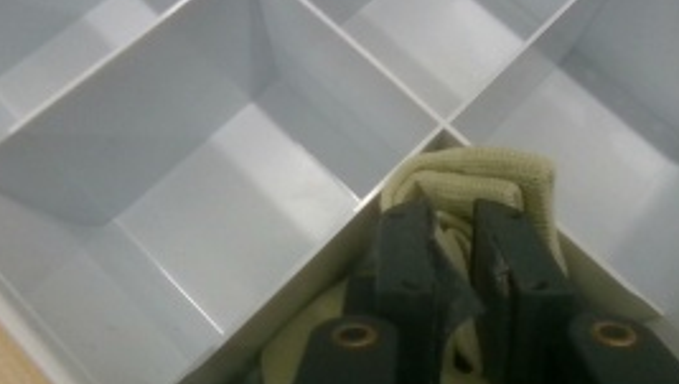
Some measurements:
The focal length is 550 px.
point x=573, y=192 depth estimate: 16.7cm
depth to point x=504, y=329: 7.4cm
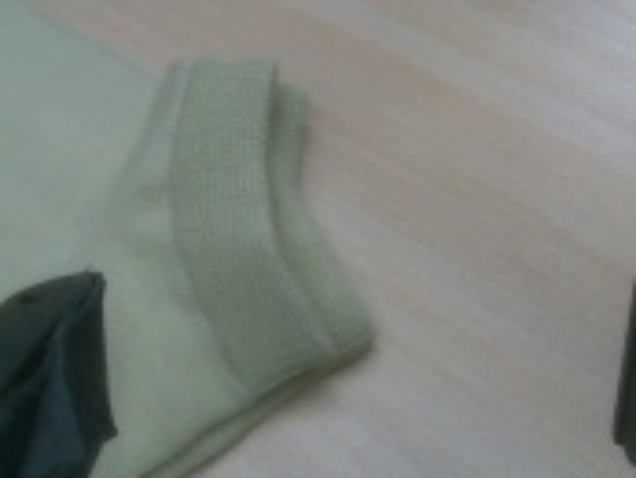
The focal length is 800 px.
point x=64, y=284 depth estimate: 9.3cm
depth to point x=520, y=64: 19.6cm
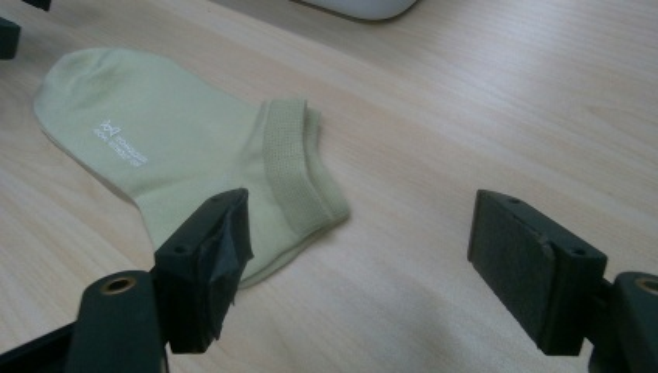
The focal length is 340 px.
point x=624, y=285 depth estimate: 6.1cm
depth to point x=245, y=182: 17.0cm
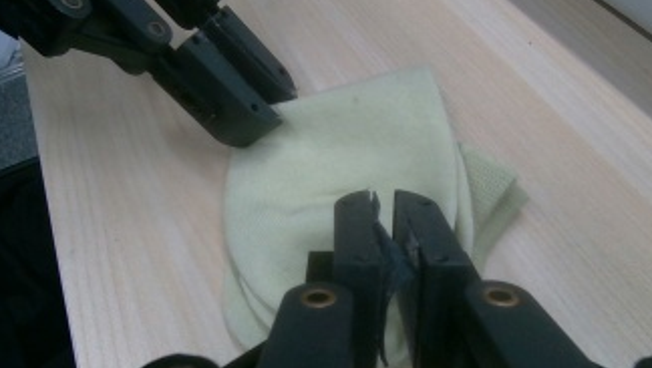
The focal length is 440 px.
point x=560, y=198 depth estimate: 15.0cm
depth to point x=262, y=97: 16.5cm
